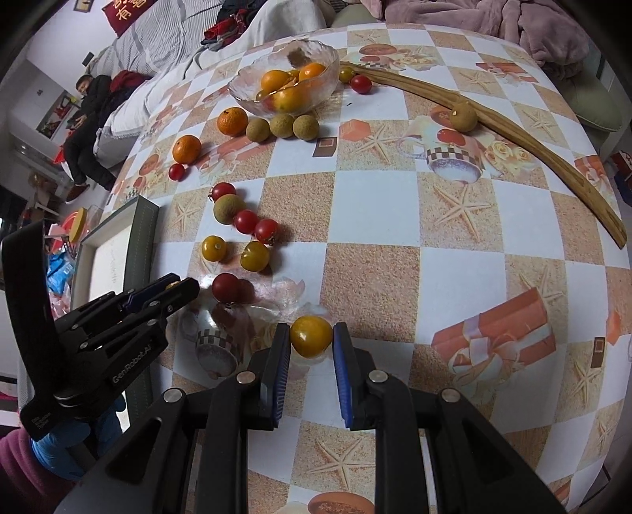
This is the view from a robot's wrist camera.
Input: What distance is the yellow cherry tomato at [310, 336] from the camera at? Answer in a sentence.
Output: Along the camera's viewing axis, the yellow cherry tomato at [310, 336] is 4.3 inches out.
Input: Does the gap between the lens and the longan at [464, 116] exceed 2.9 inches? (Y/N)
Output: Y.
